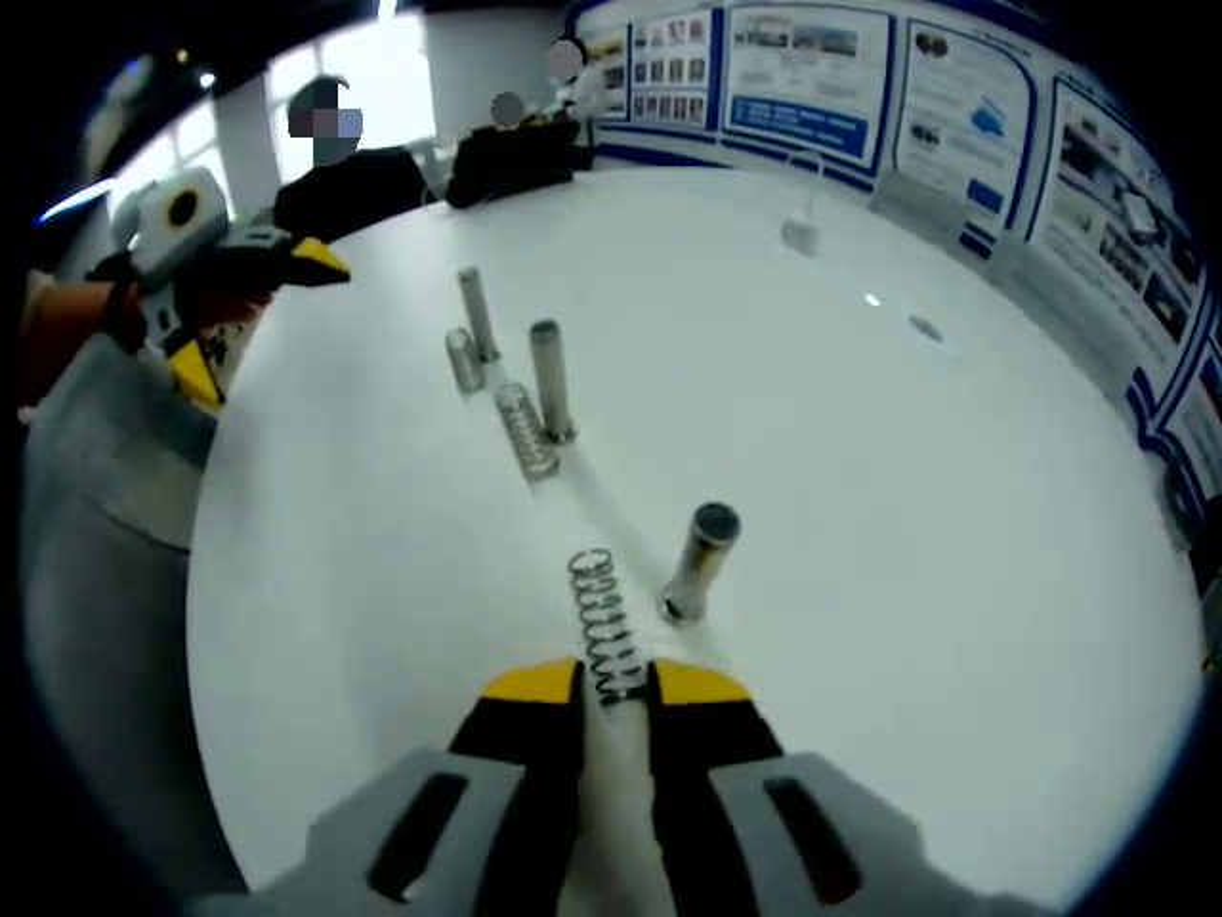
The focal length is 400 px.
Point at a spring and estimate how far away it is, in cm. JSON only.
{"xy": [598, 604], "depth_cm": 13.5}
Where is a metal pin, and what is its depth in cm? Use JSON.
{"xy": [697, 558], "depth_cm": 9.6}
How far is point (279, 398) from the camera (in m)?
0.21
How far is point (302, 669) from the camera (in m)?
0.11
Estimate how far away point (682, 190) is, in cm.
53.9
